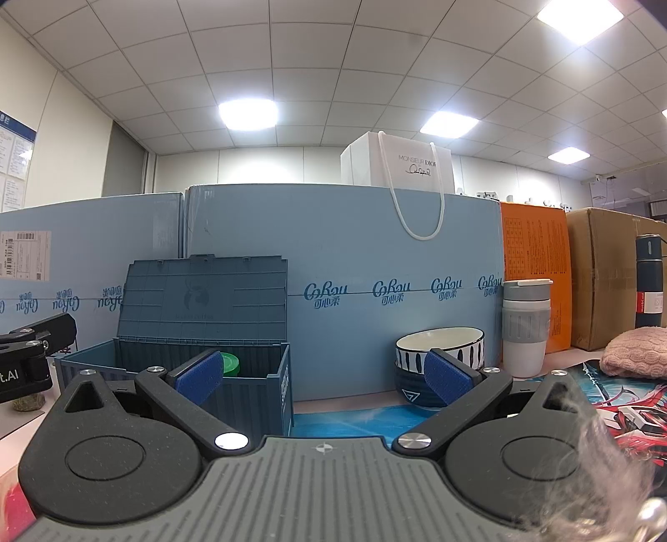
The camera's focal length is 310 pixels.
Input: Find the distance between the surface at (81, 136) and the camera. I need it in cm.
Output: Approx. 203.2 centimetres.
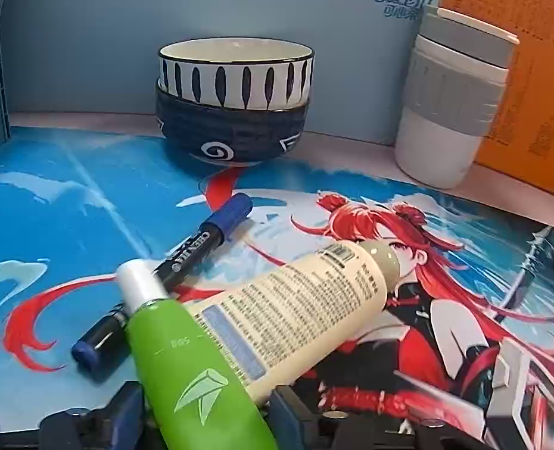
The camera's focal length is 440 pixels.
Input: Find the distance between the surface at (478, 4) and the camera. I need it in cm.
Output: Approx. 35.5 centimetres.
